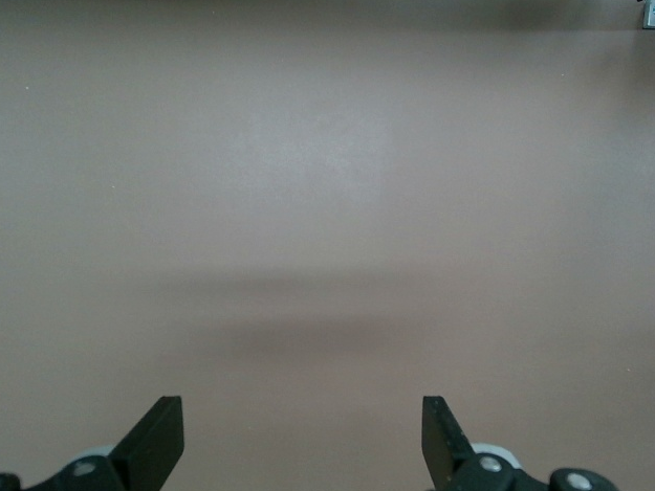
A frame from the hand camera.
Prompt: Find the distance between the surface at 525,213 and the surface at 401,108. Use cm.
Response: approximately 24.6 cm

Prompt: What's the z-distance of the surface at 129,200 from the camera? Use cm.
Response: approximately 57.9 cm

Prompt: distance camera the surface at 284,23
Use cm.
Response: approximately 56.6 cm

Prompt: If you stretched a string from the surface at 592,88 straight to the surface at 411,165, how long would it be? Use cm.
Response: approximately 29.7 cm

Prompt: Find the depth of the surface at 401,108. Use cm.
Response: approximately 58.8 cm

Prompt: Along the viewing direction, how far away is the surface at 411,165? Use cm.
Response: approximately 59.8 cm

